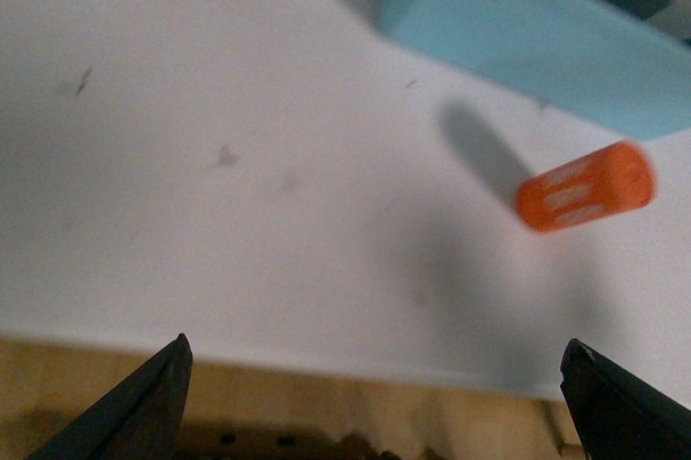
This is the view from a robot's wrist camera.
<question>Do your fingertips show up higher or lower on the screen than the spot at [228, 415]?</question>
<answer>Higher.</answer>
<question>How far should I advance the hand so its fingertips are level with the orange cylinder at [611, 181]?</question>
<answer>19.2 centimeters.</answer>
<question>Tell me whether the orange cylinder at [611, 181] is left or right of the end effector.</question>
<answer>Right.</answer>
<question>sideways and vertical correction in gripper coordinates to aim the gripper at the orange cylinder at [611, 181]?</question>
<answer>17.3 centimeters to the right, 3.7 centimeters down.</answer>
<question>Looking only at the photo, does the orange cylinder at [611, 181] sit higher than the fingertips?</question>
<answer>Yes.</answer>
